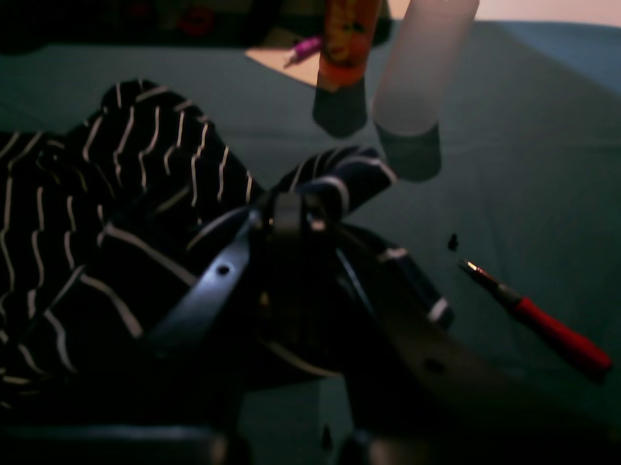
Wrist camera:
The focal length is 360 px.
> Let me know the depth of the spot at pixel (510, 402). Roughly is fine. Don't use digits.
fifty millimetres
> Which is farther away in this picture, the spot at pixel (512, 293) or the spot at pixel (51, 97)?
the spot at pixel (51, 97)
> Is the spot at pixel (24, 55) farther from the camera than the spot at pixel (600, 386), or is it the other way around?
the spot at pixel (24, 55)
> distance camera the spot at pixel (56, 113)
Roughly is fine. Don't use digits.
four hundred three millimetres
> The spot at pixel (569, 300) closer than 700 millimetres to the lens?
yes
